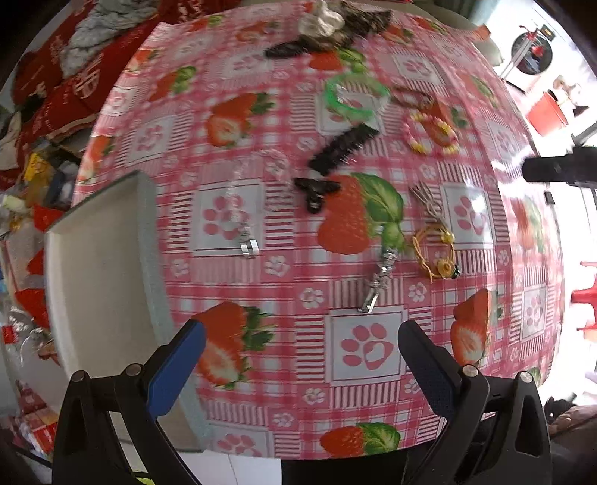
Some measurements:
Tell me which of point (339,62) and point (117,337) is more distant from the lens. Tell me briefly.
Depth comparison of point (339,62) and point (117,337): the farther is point (339,62).
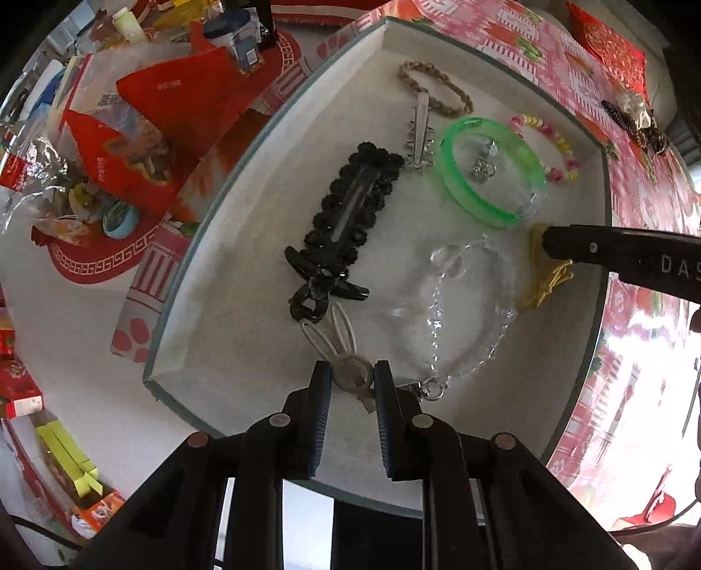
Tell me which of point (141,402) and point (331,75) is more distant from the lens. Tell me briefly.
Depth comparison of point (141,402) and point (331,75): the farther is point (141,402).
